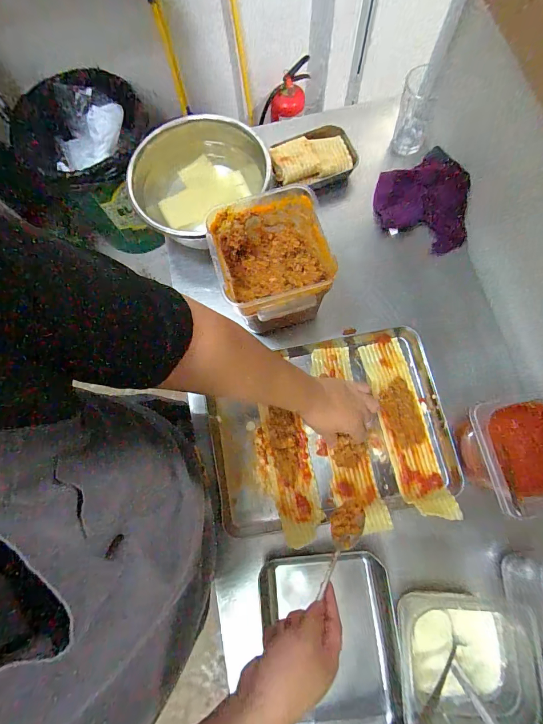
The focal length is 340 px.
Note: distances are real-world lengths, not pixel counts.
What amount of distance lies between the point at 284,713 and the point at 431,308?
67.6cm

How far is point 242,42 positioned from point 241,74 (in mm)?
108

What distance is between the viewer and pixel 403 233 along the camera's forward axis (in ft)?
2.283

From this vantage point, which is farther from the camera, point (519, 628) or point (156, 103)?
point (156, 103)

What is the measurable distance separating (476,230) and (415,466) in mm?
458

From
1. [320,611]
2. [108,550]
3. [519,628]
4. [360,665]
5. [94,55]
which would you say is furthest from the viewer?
[94,55]

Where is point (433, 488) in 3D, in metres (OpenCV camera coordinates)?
(0.267, 0.208, 0.564)

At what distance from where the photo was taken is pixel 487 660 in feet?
1.576

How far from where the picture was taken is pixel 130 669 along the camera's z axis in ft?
0.742

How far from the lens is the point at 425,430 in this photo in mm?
601

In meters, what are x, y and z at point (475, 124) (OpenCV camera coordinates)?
(0.377, -0.439, 0.634)

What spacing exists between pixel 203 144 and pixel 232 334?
54.8cm

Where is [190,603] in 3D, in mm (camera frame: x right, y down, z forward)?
(-69, 204, 290)

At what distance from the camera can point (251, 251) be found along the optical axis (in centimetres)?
61.3

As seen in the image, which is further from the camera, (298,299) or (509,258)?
(509,258)

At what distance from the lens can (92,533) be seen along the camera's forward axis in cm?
21.6

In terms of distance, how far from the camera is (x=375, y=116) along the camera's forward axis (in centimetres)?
73.4

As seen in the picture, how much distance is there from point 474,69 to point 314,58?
0.935 m

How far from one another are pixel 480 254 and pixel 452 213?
0.316 feet

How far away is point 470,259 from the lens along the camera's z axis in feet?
2.200

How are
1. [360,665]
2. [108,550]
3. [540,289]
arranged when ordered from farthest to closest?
[540,289], [360,665], [108,550]

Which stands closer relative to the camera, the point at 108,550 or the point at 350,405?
the point at 108,550

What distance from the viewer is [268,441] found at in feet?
1.989
